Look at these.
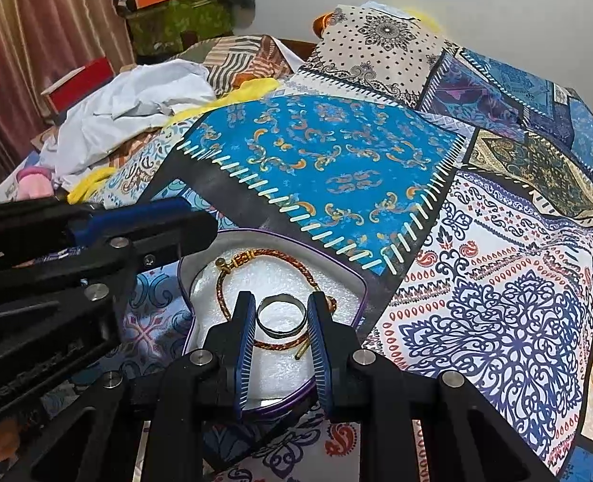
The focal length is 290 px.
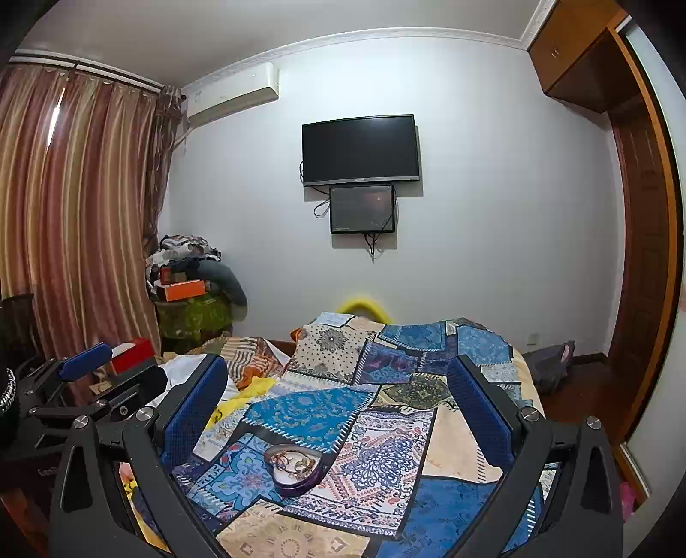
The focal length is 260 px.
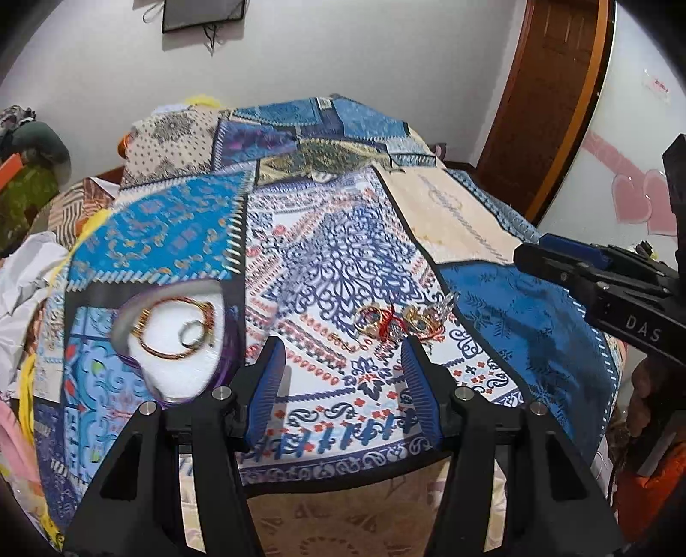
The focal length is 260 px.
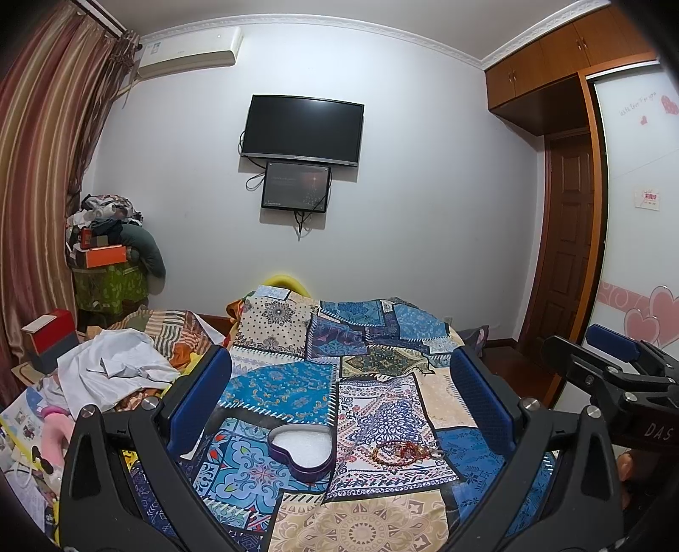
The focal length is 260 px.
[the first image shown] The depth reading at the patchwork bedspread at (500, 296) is 0.153 meters.
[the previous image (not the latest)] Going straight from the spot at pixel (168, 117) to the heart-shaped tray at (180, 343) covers 0.569 meters.
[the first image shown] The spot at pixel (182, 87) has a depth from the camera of 0.665 meters.
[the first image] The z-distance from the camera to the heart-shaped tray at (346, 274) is 0.150 meters.
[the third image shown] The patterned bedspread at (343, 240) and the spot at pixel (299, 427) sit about 0.143 meters from each other.
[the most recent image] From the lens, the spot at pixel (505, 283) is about 1.919 meters away.
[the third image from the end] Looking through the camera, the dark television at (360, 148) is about 1.473 meters away.
